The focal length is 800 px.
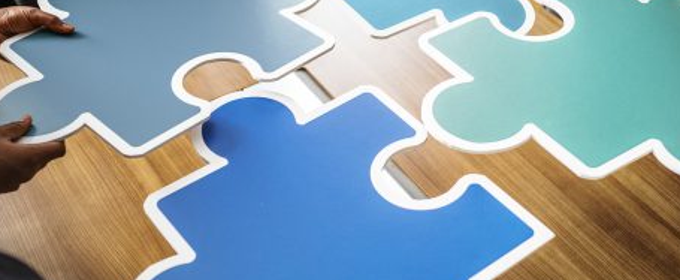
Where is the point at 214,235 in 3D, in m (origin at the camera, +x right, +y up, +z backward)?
(-0.17, -0.13, -1.10)

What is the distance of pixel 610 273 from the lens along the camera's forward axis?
4.09 feet

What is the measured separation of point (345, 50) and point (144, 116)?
1.71ft

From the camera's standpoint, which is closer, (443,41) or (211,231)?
(211,231)

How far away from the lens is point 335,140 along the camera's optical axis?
1.22 meters

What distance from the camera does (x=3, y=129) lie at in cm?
116

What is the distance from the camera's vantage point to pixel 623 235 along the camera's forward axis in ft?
4.28

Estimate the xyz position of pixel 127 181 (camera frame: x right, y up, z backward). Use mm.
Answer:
(-368, -72, -1398)

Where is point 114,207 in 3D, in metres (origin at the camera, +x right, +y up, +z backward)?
(-0.38, -0.11, -1.35)

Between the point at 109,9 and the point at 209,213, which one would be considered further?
the point at 109,9

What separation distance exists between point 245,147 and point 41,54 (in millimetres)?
388

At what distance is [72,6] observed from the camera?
1.41 meters

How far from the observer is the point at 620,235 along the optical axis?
51.4 inches

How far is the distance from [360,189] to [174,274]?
29 centimetres

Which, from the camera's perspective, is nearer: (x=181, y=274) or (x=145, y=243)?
(x=181, y=274)

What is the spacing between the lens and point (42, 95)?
125 cm

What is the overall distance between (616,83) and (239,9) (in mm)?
650

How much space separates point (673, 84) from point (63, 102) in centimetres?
96

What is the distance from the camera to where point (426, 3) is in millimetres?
1439

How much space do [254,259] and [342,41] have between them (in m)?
0.65

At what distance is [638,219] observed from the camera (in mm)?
1329
